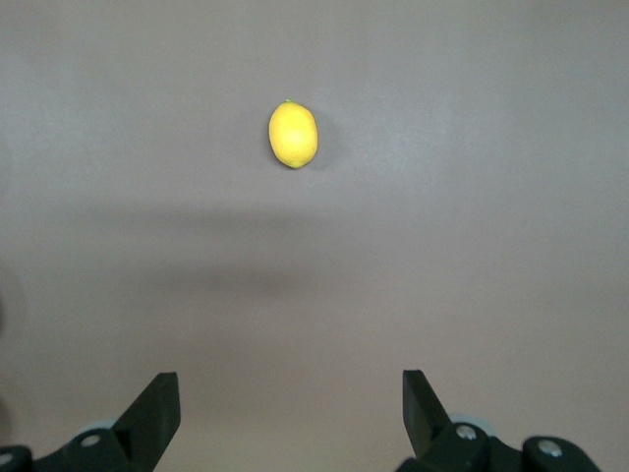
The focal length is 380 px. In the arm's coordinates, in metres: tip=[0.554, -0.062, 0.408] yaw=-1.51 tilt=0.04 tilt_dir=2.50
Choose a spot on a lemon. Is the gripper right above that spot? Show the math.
Lemon: pixel (293, 138)
Where the gripper would land: (314, 236)
Offset right in the picture ≈ -0.024 m
Offset up in the picture ≈ 0.139 m
Picture right, in the arm's axes = (cos(yaw), sin(yaw)) = (cos(-1.51), sin(-1.51)) = (0.061, -0.998)
Picture up, in the arm's axes = (-sin(yaw), cos(yaw)) = (0.998, 0.061)
Move = offset right × picture right + offset up × picture up = -0.024 × (0.061, -0.998) + 0.139 × (0.998, 0.061) = (0.137, 0.032) m
Goal = tip + move = (0.554, -0.062) + (0.137, 0.032) = (0.691, -0.030) m
Length of the move = √(0.137² + 0.032²) = 0.141 m
Lined up (within 0.02 m)? 0.141 ≥ 0.02, so no
